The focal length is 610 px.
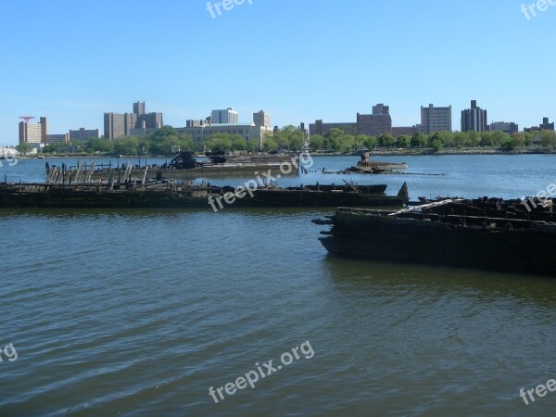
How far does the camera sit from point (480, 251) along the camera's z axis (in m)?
19.6

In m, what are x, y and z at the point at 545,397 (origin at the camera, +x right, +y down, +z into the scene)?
(4.60, 3.24, 10.49)

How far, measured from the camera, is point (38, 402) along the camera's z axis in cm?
1048

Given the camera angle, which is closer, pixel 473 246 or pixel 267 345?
pixel 267 345

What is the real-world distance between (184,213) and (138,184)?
930 centimetres

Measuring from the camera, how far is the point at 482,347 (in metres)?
12.7

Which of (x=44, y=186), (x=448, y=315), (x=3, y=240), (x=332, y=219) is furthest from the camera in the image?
(x=44, y=186)

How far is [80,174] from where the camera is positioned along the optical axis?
64.2 meters

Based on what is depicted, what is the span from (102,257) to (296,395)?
15382 millimetres

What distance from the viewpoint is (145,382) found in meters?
11.2

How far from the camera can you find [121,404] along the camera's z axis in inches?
407

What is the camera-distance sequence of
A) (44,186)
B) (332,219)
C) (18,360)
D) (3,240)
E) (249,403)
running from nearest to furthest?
(249,403) < (18,360) < (332,219) < (3,240) < (44,186)

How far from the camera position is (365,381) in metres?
11.1

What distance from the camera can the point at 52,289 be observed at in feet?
60.2

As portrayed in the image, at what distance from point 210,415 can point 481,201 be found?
710 inches

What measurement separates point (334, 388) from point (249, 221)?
1020 inches

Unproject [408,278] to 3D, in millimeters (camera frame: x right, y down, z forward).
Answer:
(4052, 2178, 18997)

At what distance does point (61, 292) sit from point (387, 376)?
1070cm

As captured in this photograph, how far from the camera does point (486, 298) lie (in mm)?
16568

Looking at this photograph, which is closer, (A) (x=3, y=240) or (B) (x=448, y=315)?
(B) (x=448, y=315)

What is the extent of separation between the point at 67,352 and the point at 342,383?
5.82m

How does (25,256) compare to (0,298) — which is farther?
(25,256)

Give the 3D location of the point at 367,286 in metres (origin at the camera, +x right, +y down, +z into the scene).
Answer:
(2.67, 2.34, 18.25)
